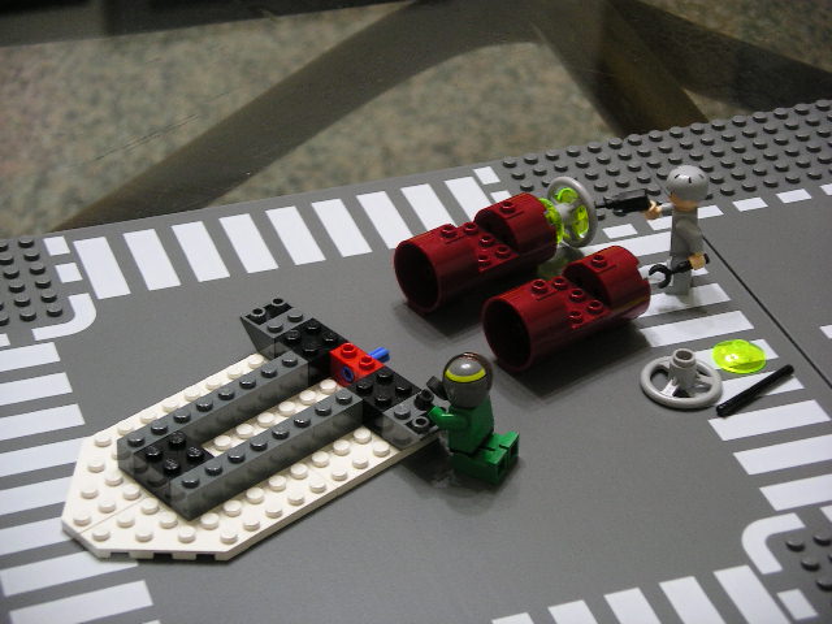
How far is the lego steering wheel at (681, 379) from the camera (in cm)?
70.3
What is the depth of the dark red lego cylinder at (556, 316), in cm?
71.6
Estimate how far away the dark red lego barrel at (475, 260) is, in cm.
73.8
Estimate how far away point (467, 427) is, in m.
0.654
